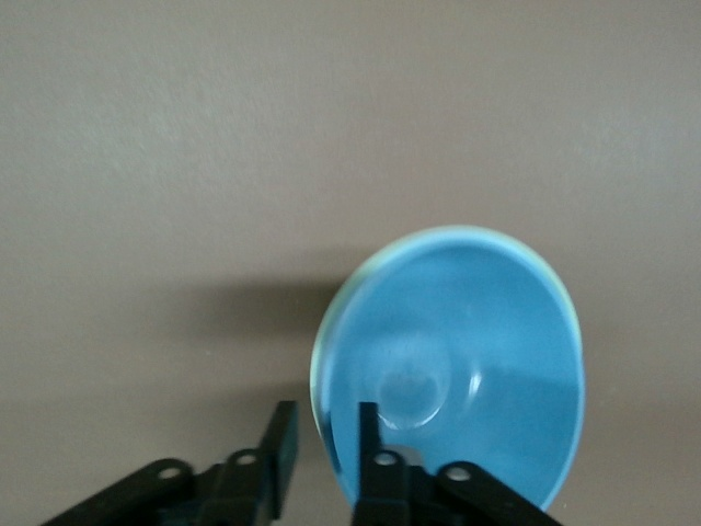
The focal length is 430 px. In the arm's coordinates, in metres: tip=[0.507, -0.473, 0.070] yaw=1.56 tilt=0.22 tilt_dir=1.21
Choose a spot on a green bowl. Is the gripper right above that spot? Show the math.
Green bowl: pixel (321, 367)
Going straight down, the gripper lands at: (327, 428)
Offset right in the picture ≈ 0.000 m
Offset up in the picture ≈ 0.020 m
Picture right, in the arm's axes = (cos(yaw), sin(yaw)) = (cos(1.56), sin(1.56)) = (0.011, 1.000)
Picture up, in the arm's axes = (-sin(yaw), cos(yaw)) = (-1.000, 0.011)
Move = offset right · picture right + offset up · picture up = 0.000 · (0.011, 1.000) + 0.020 · (-1.000, 0.011) = (-0.020, 0.000) m
Goal = tip + move = (0.507, -0.473) + (-0.020, 0.000) = (0.487, -0.473) m
Length of the move = √((-0.020)² + 0.000²) = 0.02000 m
Lined up (within 0.02 m)? 0.02000 ≥ 0.02, so no
